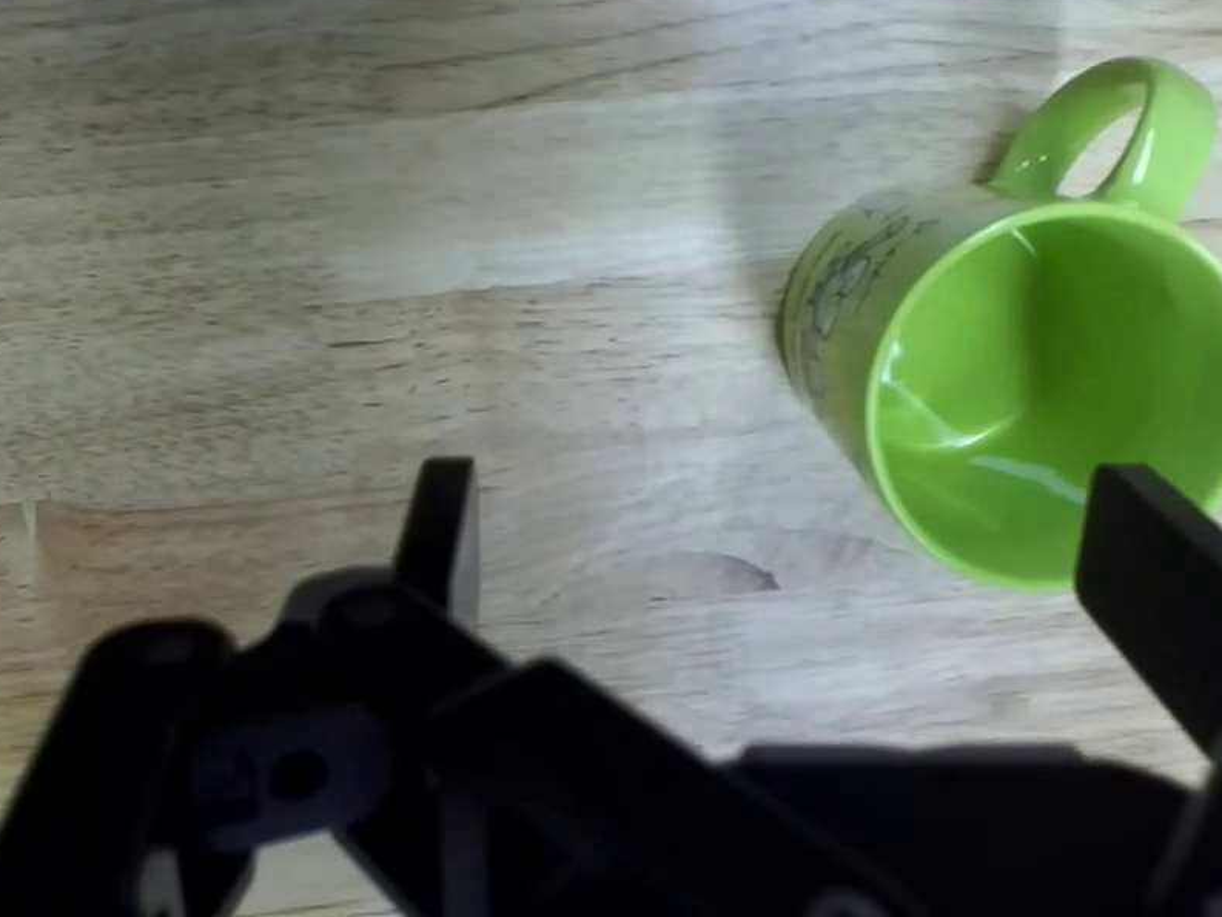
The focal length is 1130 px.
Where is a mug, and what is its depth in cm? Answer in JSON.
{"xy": [1047, 379], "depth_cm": 32.2}
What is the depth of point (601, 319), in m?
0.331
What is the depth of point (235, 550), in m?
0.346
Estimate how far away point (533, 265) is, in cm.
32.8
